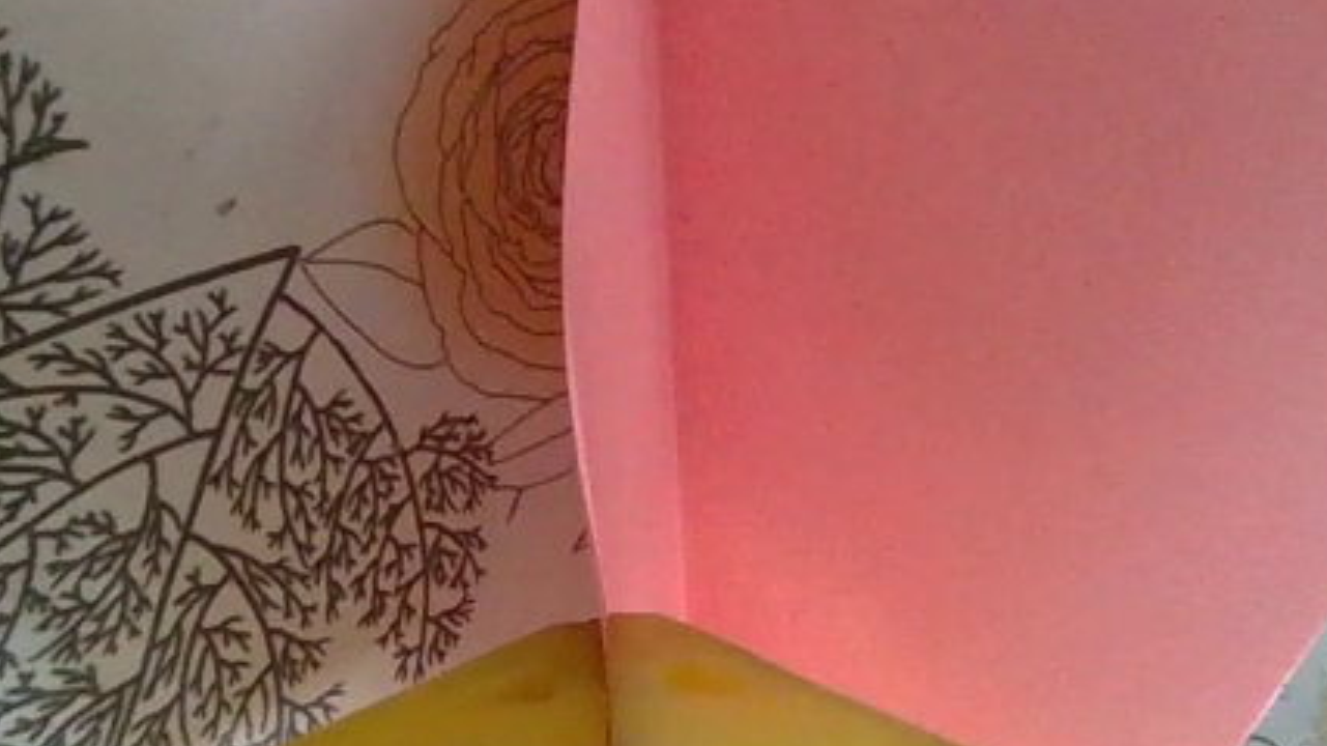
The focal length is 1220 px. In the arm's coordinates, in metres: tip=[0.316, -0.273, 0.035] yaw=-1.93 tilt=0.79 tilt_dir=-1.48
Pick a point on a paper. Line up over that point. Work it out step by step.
Paper: at (1092, 237)
Going straight down, the gripper lands at: (468, 605)
Gap right in the image ≈ 0.045 m
Gap up in the image ≈ 0.031 m
Image right, in the arm's axes = (cos(yaw), sin(yaw)) = (cos(-1.93), sin(-1.93)) = (-0.352, -0.936)
Image up, in the arm's axes = (-sin(yaw), cos(yaw)) = (0.936, -0.352)
Move = gap right × image right + gap up × image up = 0.045 × (-0.352, -0.936) + 0.031 × (0.936, -0.352) = (0.013, -0.053) m
New position = tip + move = (0.316, -0.273) + (0.013, -0.053) = (0.329, -0.326) m
Length of the move = √(0.013² + (-0.053)²) = 0.055 m
Lined up to begin with (within 0.02 m)? 0.055 ≥ 0.02, so no
